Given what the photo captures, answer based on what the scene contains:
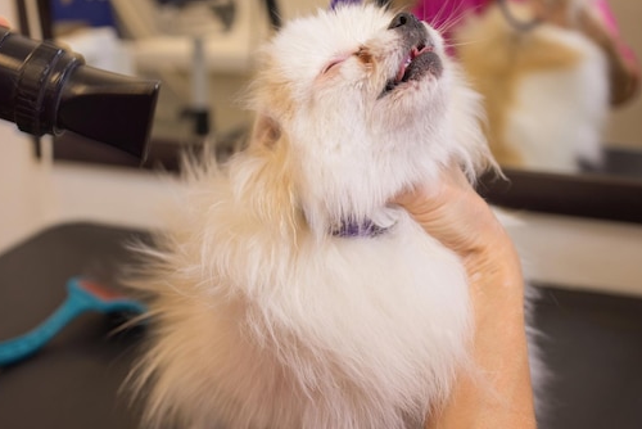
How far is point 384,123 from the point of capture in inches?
19.9

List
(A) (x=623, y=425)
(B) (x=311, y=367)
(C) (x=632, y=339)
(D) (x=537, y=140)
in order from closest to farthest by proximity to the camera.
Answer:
(B) (x=311, y=367), (A) (x=623, y=425), (C) (x=632, y=339), (D) (x=537, y=140)

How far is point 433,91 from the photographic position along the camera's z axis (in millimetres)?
517

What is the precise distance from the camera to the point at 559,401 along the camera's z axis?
72 centimetres

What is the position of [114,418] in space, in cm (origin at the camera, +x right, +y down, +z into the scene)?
(-21, 21, 71)

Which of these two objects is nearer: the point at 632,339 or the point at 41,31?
the point at 632,339

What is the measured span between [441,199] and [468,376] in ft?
0.45

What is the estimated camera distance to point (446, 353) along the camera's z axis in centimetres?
52

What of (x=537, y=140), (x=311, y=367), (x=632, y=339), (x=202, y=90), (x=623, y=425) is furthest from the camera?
(x=202, y=90)

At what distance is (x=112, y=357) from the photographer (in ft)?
2.66

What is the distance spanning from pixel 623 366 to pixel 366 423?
0.41 metres

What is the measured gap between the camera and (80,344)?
83 cm

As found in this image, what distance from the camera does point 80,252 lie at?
105 centimetres

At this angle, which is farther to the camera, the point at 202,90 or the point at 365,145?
the point at 202,90

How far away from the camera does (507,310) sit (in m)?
0.54

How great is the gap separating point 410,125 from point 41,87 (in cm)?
26

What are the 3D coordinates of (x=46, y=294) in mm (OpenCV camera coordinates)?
(-371, 109, 938)

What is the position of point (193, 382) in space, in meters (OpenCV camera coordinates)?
(-0.11, 0.14, 0.59)

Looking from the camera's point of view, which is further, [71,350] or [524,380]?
[71,350]

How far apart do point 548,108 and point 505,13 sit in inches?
6.0

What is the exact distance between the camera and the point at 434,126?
54cm

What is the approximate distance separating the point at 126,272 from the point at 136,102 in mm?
540

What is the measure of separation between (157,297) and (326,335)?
1.05 ft
